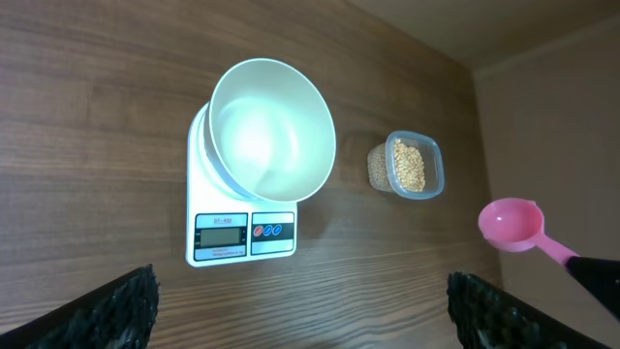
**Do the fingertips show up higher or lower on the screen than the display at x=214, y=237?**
In the camera image, the fingertips appear lower than the display at x=214, y=237.

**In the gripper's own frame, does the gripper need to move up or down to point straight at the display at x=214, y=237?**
Move down.

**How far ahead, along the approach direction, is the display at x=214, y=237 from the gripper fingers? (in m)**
0.233 meters.

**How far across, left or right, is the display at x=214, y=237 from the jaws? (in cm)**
Just about 11.5 centimeters to the left.

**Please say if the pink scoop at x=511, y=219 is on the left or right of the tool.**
Right, that's it.

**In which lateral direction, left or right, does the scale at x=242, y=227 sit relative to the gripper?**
Left.

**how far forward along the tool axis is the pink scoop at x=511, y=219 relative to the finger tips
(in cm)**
Still 28.5 centimeters.

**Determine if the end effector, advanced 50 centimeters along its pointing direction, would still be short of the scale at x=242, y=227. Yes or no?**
no

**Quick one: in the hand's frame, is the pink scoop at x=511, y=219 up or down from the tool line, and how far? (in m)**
It's 0.169 meters down.

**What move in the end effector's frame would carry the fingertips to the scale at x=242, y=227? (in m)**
It's 0.086 meters to the left, 0.162 meters down and 0.258 meters forward in the gripper's frame.

